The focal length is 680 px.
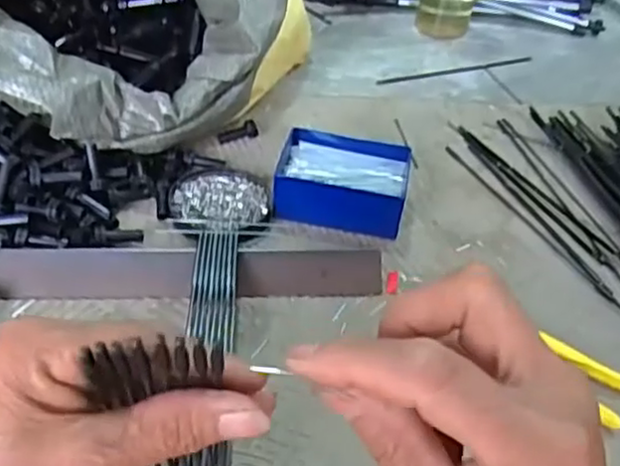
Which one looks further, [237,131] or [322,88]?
[322,88]

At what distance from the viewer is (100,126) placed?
57.3cm

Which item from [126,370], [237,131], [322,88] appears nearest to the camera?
[126,370]

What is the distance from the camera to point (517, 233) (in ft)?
1.96

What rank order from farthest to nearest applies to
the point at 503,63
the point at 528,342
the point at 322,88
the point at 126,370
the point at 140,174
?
the point at 503,63, the point at 322,88, the point at 140,174, the point at 126,370, the point at 528,342

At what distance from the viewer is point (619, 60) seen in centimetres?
90.6

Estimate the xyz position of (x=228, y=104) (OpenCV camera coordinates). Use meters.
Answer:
(-0.074, -0.115, 0.613)

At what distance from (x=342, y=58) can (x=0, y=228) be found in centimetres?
45.9

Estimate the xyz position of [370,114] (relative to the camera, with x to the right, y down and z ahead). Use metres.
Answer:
(0.065, -0.128, 0.737)

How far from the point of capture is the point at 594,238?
1.968 ft

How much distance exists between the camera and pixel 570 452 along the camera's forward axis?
16.9 centimetres

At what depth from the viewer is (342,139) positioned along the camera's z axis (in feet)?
2.02

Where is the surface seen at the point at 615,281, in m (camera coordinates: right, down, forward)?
(0.254, 0.040, 0.560)

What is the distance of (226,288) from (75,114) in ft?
0.63

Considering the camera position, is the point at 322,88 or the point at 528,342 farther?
the point at 322,88

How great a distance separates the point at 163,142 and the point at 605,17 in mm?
708

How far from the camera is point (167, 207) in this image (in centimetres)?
56.6

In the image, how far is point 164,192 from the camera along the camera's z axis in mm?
576

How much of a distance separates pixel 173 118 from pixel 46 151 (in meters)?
0.11

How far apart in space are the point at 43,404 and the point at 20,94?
39.6 centimetres

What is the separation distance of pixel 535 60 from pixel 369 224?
444 millimetres

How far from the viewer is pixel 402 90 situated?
78.6 cm
